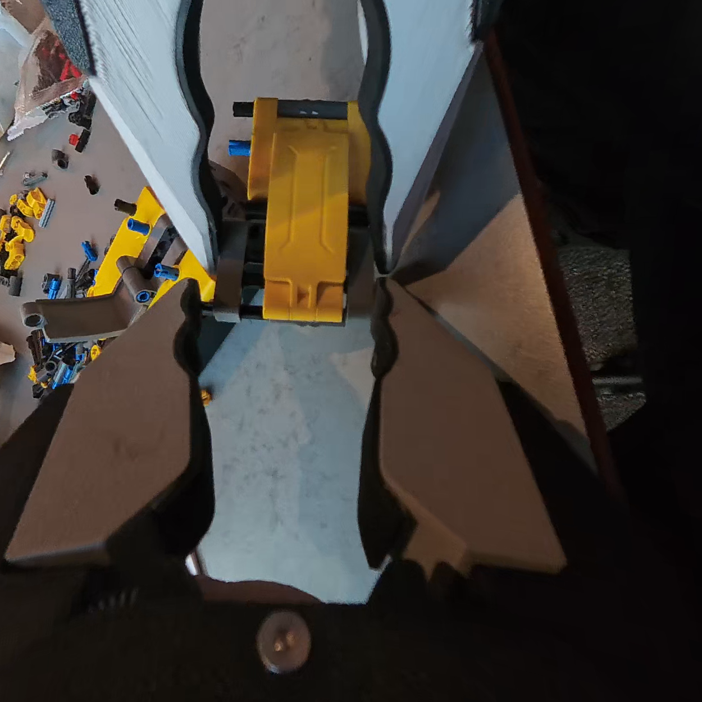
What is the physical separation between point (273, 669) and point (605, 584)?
0.044 metres

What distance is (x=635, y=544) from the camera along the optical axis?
0.071 metres

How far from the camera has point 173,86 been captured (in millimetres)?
92

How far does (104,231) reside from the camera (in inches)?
10.37

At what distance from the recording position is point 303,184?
0.134 metres

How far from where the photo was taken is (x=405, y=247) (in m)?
0.152

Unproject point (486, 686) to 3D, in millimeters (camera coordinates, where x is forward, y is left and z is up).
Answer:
(51, -13, -34)

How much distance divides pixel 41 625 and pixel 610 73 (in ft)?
0.943

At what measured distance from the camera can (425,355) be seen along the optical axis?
0.102 meters

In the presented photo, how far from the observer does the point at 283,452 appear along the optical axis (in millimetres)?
175

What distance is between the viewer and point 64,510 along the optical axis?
0.063 m

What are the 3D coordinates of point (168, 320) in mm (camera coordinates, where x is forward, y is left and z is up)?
(105, 45, 8)

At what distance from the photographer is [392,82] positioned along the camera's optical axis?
9.8 cm

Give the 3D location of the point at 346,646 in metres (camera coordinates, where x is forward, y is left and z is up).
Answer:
(0.052, 0.001, -0.032)
